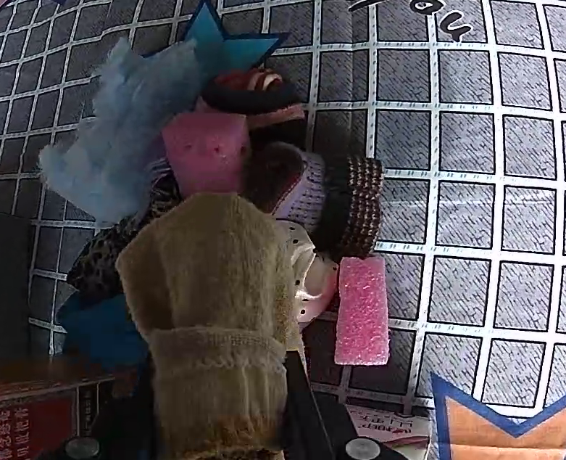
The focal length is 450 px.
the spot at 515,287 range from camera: 225 mm
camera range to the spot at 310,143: 275 mm
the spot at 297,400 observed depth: 91 mm
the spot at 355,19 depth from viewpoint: 275 mm
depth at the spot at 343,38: 276 mm
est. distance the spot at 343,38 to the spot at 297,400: 249 mm
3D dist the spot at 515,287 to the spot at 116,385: 257 mm
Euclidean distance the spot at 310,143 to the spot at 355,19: 93 mm
